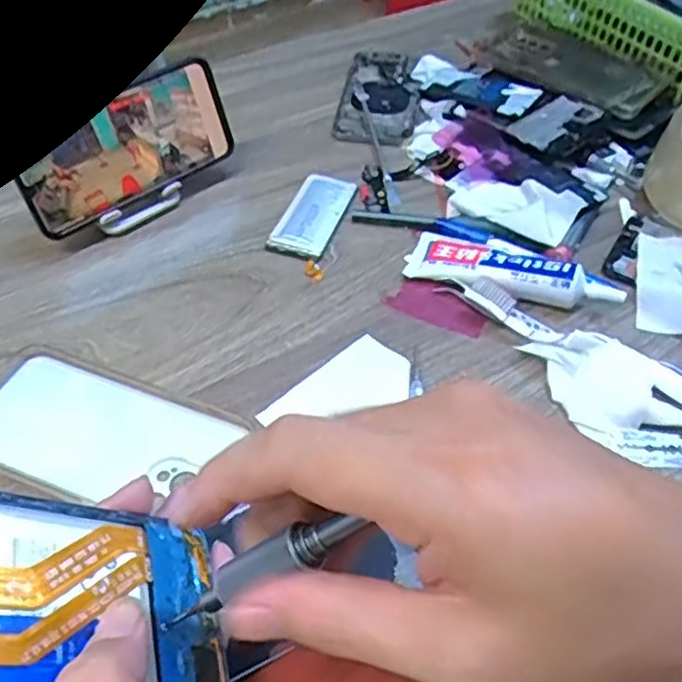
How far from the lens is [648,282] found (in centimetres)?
47.3

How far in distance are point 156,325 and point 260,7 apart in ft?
7.489

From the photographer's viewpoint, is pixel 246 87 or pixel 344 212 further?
pixel 246 87

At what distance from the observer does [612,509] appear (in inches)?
6.94

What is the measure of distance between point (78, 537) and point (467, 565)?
0.136m

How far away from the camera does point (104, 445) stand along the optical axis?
0.394 m

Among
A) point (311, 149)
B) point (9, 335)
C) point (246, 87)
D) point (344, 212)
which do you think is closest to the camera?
point (9, 335)

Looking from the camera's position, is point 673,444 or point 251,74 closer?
point 673,444

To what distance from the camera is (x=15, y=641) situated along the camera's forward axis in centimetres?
20.4

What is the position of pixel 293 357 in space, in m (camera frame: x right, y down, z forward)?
(-0.030, 0.010, 0.442)

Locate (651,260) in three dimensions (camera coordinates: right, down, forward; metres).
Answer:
(0.214, -0.055, 0.486)

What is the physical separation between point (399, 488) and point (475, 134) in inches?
18.81

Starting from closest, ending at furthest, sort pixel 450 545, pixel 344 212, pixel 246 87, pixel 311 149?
pixel 450 545 → pixel 344 212 → pixel 311 149 → pixel 246 87

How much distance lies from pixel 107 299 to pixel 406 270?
8.02 inches

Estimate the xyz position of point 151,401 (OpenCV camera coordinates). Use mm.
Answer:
(-111, 35, 412)

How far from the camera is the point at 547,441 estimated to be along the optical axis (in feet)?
0.602

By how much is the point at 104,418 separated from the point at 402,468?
275 mm

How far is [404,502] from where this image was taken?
0.175m

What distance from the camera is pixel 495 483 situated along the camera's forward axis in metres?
0.169

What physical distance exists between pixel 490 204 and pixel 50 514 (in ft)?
1.274

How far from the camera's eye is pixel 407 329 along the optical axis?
0.458 meters

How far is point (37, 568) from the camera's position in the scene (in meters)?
0.220

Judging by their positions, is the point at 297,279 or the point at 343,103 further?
the point at 343,103
